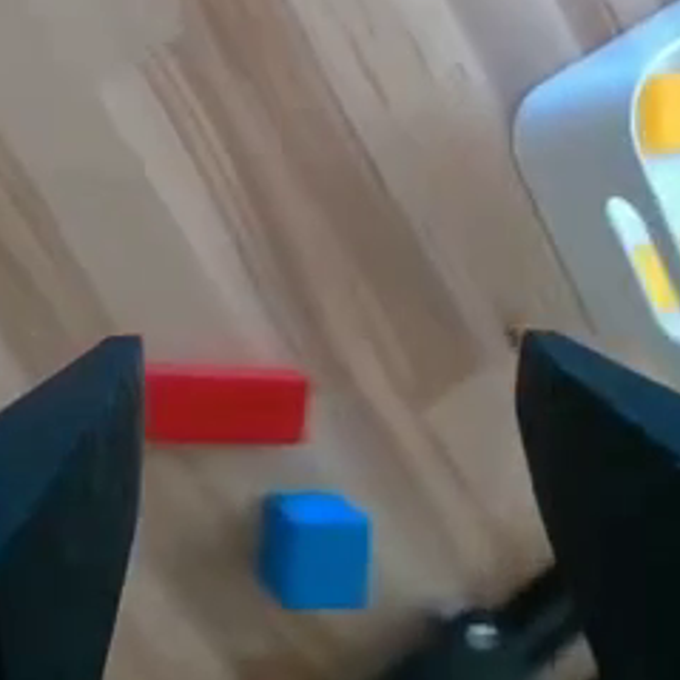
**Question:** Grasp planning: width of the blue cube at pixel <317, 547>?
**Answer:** 4.2 centimeters

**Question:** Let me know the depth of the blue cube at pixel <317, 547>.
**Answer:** 31.8 centimeters

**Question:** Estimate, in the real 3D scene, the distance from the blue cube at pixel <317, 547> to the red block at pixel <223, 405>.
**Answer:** 5.9 centimeters

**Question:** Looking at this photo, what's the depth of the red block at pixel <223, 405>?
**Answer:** 32.2 centimeters

